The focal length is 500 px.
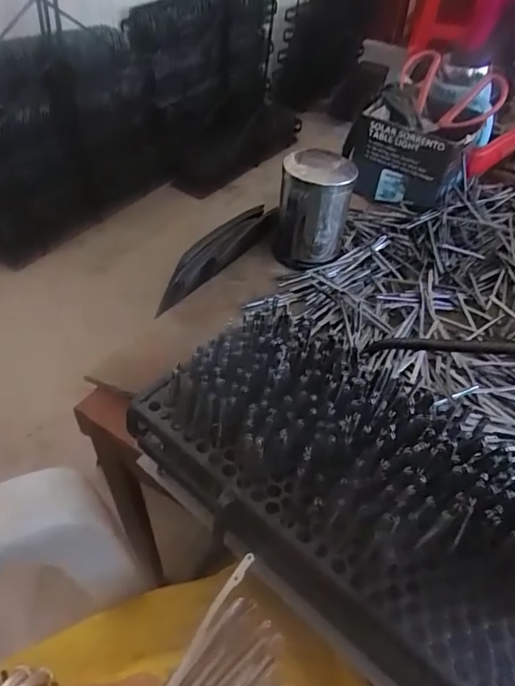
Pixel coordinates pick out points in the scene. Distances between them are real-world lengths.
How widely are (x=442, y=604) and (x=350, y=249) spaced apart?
406mm

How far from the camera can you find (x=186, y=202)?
1494 mm

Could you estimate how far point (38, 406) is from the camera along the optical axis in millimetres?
1187

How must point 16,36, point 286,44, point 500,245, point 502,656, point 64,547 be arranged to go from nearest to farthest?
point 502,656 → point 64,547 → point 500,245 → point 16,36 → point 286,44

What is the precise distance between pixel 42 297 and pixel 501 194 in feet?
3.247

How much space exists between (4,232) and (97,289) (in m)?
0.299

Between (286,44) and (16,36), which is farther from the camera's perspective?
(286,44)

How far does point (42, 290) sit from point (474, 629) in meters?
1.180

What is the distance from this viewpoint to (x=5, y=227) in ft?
4.162

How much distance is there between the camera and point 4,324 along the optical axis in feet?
3.729

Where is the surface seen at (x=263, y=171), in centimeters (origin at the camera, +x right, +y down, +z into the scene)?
(1.8, -51.4, 151.1)

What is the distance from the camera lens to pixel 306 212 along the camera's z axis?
1.747 feet

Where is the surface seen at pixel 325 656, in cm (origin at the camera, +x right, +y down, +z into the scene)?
(4.5, 20.9, 33.6)

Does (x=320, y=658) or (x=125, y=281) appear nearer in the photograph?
(x=320, y=658)

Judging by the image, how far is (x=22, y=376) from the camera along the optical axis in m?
1.170

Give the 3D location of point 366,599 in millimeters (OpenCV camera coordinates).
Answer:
(56, 133, 261)

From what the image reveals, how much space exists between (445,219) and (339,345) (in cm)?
35.5

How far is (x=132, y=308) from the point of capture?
1.194m

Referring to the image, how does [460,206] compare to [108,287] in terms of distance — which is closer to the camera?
[460,206]

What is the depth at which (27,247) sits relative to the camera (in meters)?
1.353

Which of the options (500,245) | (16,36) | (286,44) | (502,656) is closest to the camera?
(502,656)

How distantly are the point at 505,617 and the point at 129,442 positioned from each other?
0.976ft

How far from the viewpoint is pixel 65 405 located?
120.4 centimetres
